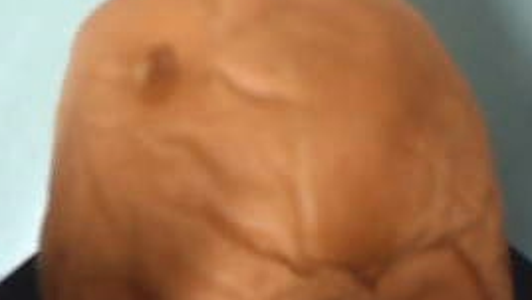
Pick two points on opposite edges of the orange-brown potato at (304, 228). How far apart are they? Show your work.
Actual span ≈ 4.5 cm
Endpoints: (44, 228), (501, 228)
Span in pixels = 501 − 44 = 457 px
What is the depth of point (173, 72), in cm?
8.9
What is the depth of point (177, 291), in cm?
7.8
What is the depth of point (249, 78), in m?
0.086
